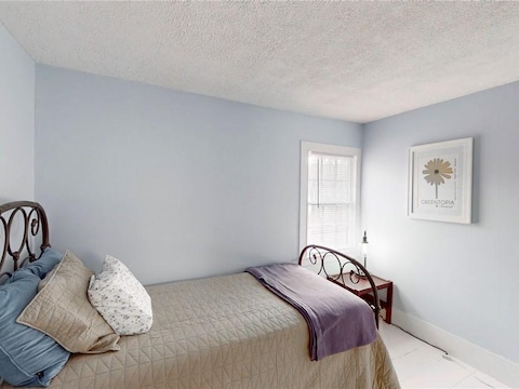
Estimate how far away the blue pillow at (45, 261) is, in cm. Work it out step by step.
Edge pixels: (56, 249), (32, 273)
Actual size ≈ 20.3 cm
Size in the image = √((56 − 32)² + (273 − 249)²) = 34 px
Focal length ≈ 260 px
Distance from the camera = focal length × actual size ÷ size in the image = 260 × 20.3 ÷ 34 = 155.2 cm
